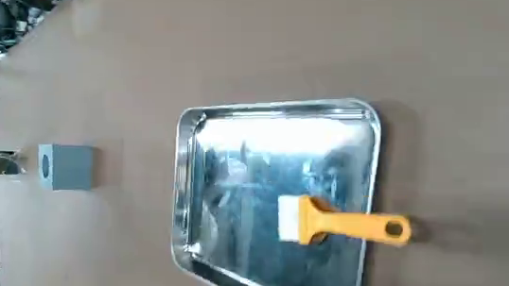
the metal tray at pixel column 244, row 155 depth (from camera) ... 40.4 centimetres
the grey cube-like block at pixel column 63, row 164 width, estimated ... 11.2 centimetres
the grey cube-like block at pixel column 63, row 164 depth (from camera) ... 71.8 centimetres
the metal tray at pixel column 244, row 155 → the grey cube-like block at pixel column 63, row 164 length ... 45.3 centimetres
